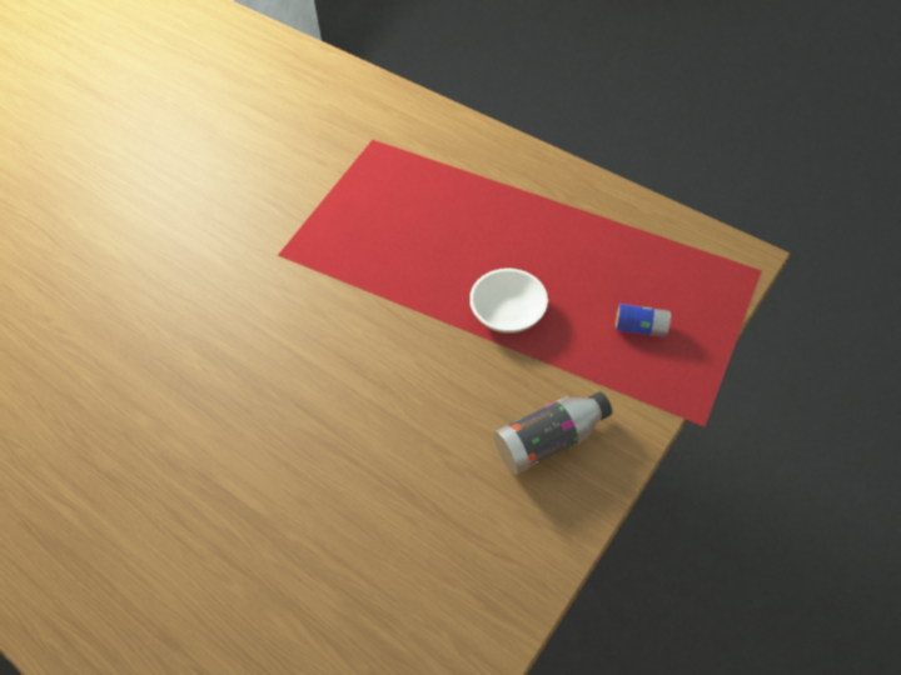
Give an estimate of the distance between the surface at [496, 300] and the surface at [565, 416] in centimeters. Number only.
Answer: 21
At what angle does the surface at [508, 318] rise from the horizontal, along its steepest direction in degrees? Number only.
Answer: 0
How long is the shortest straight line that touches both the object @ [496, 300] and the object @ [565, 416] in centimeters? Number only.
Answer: 11
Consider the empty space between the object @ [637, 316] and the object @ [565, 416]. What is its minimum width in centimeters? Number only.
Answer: 10
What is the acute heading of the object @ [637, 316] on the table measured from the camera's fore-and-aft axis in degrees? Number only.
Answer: 75
